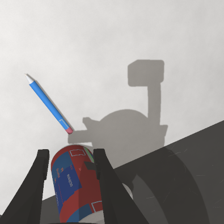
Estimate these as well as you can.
Question: Could you estimate how far the spot at (180,213) is from the camera? (Unit: millimetres) Tell me briefly.
Answer: 400 mm or so.

Question: Tell me if the pen at (49,104) is farther away than the can at (76,186).
Answer: Yes.

Question: When you look at this picture and think about how far things are from the camera, which would you say is nearer, the spot at (211,184) or the spot at (150,26)? Tell me briefly.
Answer: I'd say the spot at (150,26).

Question: From where this photo was taken, how far away is the spot at (152,201)? (Unit: millimetres) Tell me briefly.
Answer: About 354 mm.

Question: Is the spot at (43,127) further away from the camera than the spot at (126,143)?
Answer: No.

